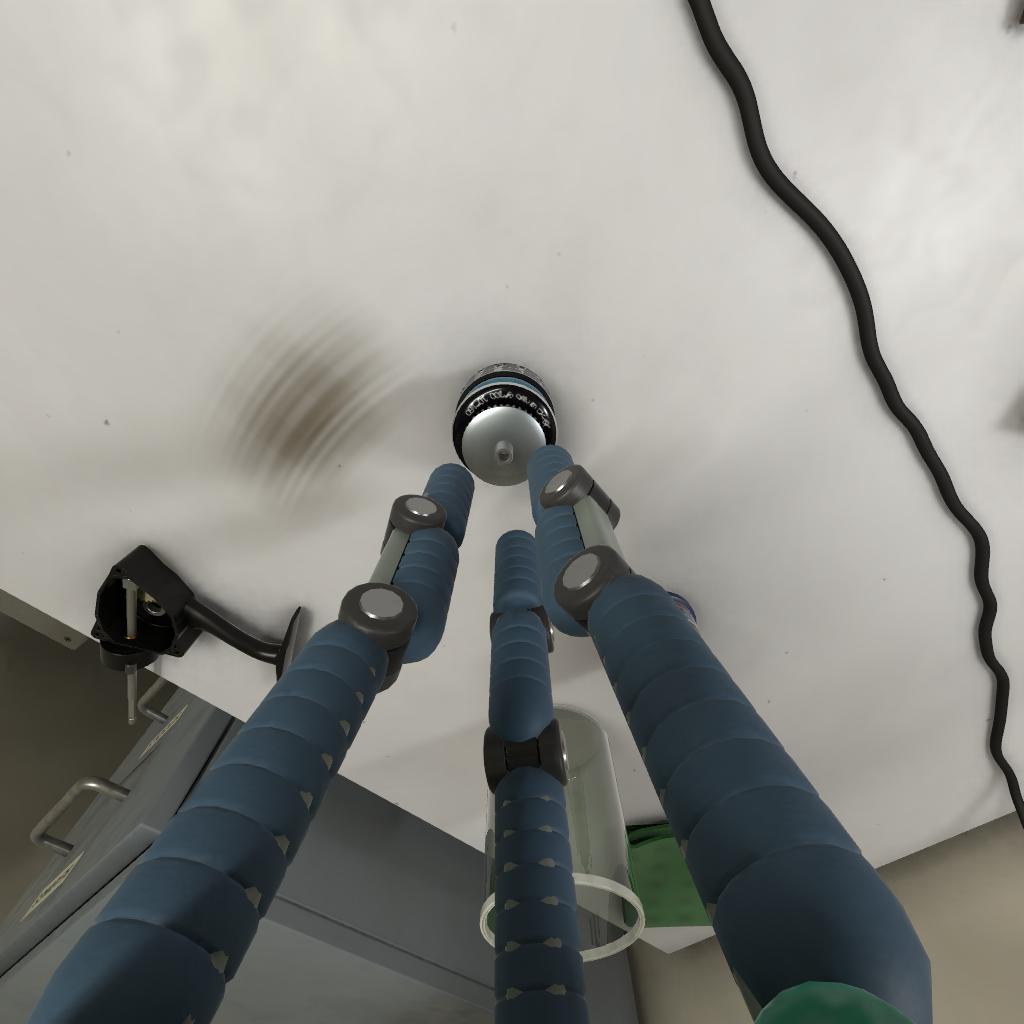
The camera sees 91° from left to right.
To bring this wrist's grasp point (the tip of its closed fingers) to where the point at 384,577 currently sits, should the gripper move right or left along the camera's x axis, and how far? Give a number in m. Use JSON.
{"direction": "left", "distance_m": 0.026}

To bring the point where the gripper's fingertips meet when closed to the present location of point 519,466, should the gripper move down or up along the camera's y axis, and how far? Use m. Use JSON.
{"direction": "up", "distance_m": 0.020}

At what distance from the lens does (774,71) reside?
185 mm

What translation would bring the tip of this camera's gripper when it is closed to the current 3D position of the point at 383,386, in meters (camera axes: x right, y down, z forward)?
(-0.059, -0.061, 0.072)

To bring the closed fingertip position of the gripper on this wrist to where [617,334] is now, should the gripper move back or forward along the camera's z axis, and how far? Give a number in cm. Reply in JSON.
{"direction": "forward", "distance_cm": 6.1}

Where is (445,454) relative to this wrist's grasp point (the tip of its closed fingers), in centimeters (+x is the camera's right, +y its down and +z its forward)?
(-3.2, -3.1, 8.9)

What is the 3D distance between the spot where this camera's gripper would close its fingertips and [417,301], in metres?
0.116

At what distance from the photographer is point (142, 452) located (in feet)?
0.837

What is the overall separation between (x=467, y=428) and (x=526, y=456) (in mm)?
26

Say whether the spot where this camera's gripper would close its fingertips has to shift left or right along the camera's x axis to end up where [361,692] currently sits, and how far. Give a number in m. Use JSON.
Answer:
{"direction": "left", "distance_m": 0.023}

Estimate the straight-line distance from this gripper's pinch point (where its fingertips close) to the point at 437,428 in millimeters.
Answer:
99

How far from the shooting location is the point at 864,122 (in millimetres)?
192

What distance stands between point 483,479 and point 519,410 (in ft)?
0.107

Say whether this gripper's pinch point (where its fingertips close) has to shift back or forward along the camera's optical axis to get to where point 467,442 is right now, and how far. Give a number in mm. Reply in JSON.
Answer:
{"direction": "forward", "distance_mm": 31}

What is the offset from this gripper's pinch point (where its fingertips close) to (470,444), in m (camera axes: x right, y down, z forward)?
(-0.014, -0.028, 0.032)

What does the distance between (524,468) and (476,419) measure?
2.8cm

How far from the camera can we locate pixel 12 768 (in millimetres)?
881

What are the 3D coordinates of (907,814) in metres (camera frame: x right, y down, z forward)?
(0.314, 0.240, 0.398)

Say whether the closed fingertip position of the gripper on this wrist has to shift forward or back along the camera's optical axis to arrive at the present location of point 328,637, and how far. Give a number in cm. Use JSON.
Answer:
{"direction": "back", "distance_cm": 7.8}

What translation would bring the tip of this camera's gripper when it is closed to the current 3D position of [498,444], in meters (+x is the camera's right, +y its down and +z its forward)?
(-0.003, -0.028, 0.028)
